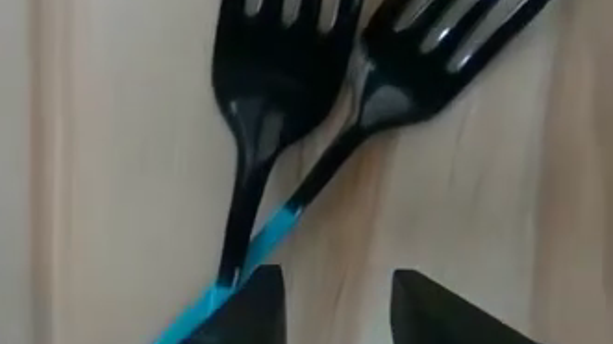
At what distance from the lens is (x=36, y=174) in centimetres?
12.5

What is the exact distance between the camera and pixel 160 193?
0.124 metres

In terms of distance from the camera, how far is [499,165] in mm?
118

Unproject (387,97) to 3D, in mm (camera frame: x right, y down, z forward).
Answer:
(15, -14, 113)

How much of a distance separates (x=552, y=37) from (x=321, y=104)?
0.044 meters

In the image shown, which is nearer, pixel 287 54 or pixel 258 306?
pixel 258 306

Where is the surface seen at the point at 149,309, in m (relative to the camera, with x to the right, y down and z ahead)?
(-0.035, 0.031, 0.131)

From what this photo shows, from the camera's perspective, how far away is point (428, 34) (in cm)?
11.1

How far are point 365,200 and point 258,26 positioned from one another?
4.0cm

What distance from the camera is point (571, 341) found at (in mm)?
126

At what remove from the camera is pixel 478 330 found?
80 mm

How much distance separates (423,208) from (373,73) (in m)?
0.029

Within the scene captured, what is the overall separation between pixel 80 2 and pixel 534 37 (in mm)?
86

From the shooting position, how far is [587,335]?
0.125m

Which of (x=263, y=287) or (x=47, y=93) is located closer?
(x=263, y=287)

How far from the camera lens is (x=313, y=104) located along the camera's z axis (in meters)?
0.112

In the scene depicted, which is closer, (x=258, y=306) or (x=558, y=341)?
(x=258, y=306)

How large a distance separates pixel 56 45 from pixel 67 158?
2.3cm

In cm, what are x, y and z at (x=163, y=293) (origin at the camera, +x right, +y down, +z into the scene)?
(-3.1, 2.7, 12.9)

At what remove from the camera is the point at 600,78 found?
113 millimetres

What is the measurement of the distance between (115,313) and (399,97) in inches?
3.05
